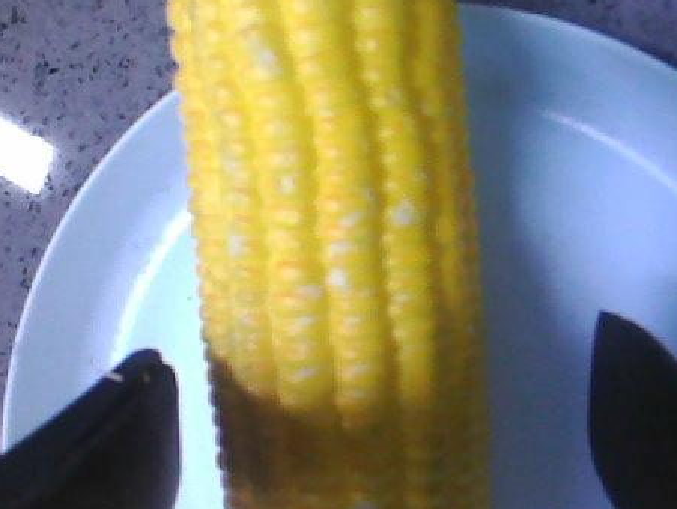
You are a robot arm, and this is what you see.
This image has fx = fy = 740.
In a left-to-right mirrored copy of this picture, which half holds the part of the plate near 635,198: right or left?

Left

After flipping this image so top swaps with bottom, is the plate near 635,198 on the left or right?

Right

